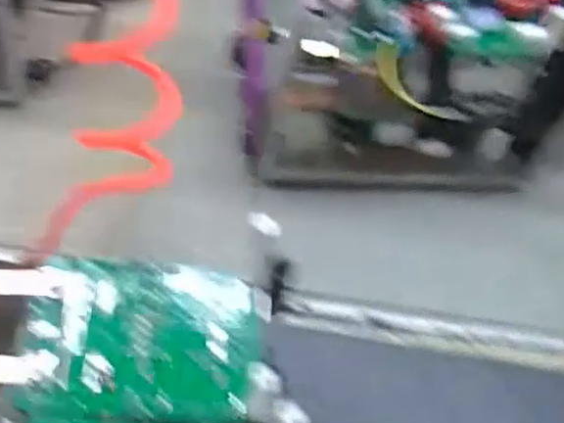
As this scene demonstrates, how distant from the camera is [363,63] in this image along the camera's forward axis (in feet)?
2.39

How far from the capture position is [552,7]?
0.61m

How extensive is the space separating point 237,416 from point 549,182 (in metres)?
0.43

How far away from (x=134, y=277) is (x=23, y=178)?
0.887 ft

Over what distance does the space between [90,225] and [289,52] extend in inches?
13.96

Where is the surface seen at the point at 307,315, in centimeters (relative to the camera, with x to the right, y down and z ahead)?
(2.3, 9.6, 67.9)

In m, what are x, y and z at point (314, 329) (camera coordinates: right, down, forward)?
(0.029, 0.107, 0.670)

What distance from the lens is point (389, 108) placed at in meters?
0.72

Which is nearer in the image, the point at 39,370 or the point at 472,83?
the point at 39,370

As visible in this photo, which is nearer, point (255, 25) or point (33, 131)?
point (255, 25)

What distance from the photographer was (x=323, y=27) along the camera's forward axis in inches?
25.02

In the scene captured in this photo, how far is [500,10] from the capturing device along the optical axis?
640 millimetres

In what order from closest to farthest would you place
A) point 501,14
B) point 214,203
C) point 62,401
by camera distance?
point 62,401 → point 501,14 → point 214,203

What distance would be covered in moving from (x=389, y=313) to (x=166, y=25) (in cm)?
43.2

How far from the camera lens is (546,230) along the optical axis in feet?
2.46

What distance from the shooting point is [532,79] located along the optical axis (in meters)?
0.66

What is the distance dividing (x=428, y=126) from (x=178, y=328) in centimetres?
35.0

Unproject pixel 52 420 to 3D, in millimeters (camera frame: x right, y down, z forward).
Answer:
(-153, 140, 478)

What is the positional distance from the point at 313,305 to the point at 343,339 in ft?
0.14

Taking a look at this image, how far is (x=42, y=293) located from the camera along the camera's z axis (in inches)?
20.42

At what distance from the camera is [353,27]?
62.8 cm

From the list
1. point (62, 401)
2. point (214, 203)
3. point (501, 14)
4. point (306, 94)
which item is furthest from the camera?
point (214, 203)
